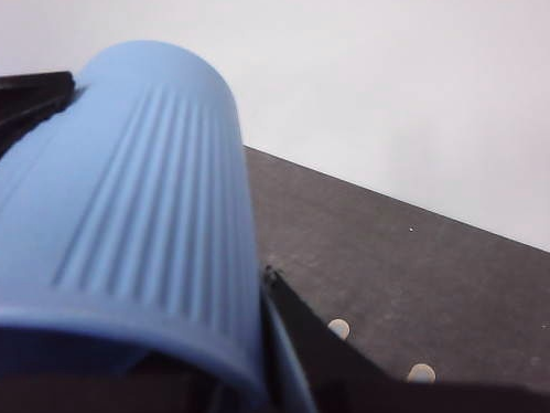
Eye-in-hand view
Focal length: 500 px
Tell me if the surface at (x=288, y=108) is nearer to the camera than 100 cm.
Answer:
Yes.
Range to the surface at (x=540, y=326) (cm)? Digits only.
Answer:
61.0
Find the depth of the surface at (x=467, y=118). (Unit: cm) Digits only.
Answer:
66.6
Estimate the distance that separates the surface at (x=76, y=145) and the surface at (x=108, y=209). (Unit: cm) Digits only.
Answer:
2.4
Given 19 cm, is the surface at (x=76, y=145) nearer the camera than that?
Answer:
Yes.
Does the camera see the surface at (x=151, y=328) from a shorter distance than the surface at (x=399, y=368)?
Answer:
Yes.
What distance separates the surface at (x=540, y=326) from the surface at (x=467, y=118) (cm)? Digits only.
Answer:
27.1
